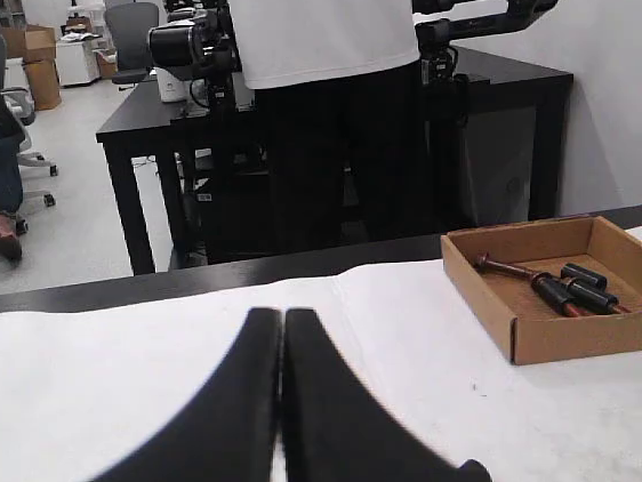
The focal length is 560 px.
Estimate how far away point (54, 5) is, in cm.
578.8
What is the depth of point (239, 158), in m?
2.156
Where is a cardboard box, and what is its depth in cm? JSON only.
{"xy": [41, 73], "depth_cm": 523.7}
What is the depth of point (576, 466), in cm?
32.9
